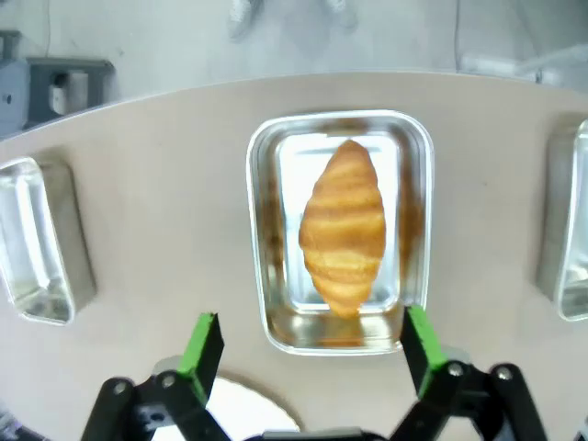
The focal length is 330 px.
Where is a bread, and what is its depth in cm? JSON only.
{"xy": [344, 241], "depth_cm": 23.2}
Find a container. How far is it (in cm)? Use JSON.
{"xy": [262, 231], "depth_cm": 24.0}
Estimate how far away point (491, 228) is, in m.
0.27
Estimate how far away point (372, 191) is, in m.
0.23
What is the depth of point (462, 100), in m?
0.24
